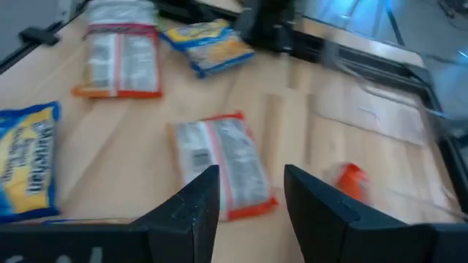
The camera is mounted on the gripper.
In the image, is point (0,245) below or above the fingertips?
below
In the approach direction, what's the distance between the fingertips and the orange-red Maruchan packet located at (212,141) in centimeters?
18.4
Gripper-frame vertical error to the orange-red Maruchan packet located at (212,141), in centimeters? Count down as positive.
+6.1
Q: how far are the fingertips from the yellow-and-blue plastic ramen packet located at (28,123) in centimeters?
30.2
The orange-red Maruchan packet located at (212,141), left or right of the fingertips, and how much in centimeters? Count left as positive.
+3.6
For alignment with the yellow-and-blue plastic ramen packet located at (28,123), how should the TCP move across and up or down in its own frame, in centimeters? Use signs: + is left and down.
+25.1, +3.1
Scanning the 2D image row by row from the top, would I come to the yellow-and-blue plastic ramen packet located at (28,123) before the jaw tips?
yes
